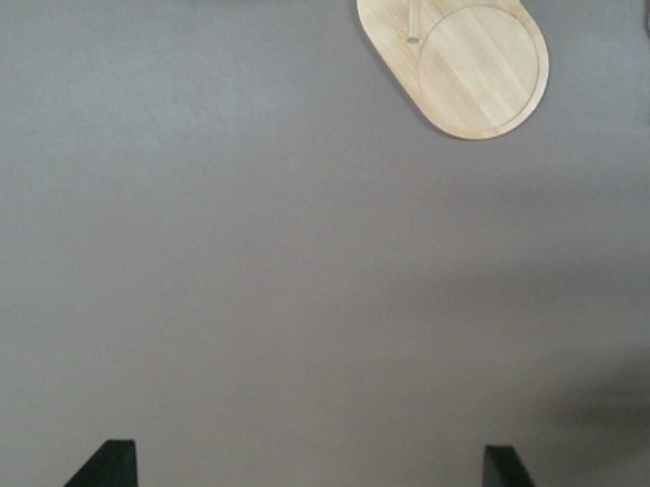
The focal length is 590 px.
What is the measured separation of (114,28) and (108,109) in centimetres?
8.0

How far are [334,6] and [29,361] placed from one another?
0.502 meters

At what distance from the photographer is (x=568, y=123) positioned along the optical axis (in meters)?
0.587

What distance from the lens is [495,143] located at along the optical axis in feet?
1.949

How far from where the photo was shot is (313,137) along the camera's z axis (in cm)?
60.1

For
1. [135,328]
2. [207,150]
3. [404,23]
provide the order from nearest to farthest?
[404,23], [207,150], [135,328]

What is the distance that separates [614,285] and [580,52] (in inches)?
9.65

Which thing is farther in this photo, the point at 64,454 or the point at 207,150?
the point at 64,454

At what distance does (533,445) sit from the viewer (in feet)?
2.143

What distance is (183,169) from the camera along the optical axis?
0.613m

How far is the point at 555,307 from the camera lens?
2.042 ft

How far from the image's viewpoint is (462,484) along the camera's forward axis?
0.666 metres

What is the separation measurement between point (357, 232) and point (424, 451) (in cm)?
26.4

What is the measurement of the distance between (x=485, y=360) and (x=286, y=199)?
0.278 meters

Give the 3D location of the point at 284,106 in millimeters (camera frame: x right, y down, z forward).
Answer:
(-40, -137, 597)

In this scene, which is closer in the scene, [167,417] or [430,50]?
[430,50]

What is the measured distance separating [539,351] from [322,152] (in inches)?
12.54

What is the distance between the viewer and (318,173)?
60.8 centimetres

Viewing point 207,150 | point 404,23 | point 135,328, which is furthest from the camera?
point 135,328

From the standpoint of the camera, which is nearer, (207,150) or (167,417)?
(207,150)

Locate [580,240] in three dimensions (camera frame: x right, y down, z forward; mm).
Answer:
(269, -3, 608)

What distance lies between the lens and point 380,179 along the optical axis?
60.6 centimetres

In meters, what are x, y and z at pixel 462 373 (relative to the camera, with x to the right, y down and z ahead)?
(0.152, 0.144, 0.641)
